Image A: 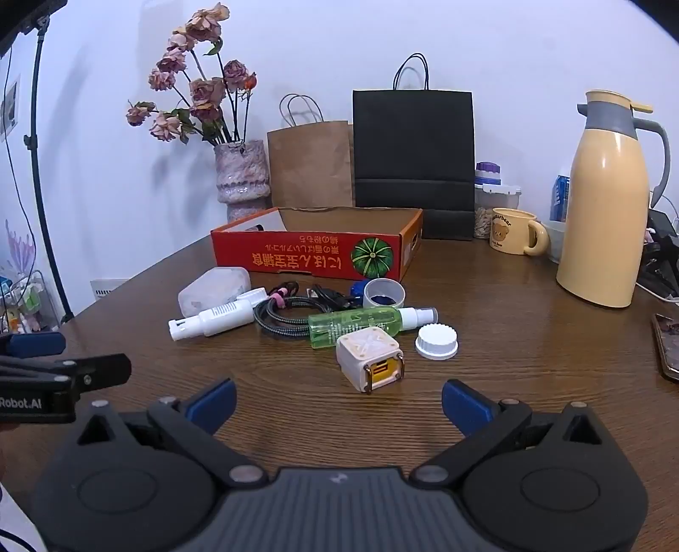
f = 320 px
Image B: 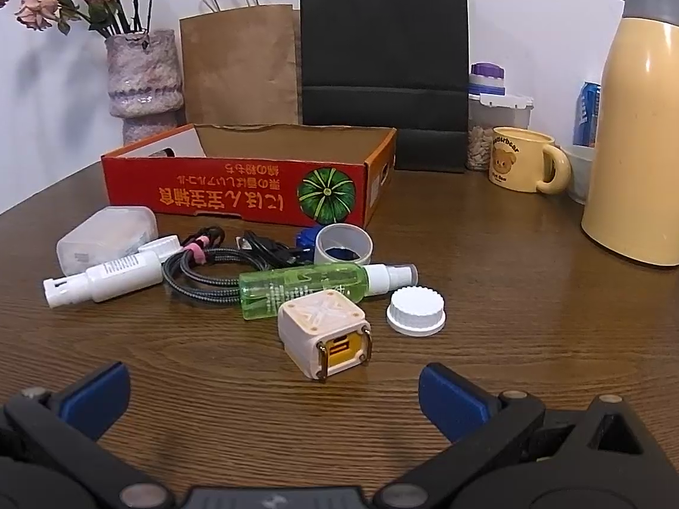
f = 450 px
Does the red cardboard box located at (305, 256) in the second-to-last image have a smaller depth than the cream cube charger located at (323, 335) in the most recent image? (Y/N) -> N
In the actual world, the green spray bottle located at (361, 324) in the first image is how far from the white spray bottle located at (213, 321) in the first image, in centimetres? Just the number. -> 16.1
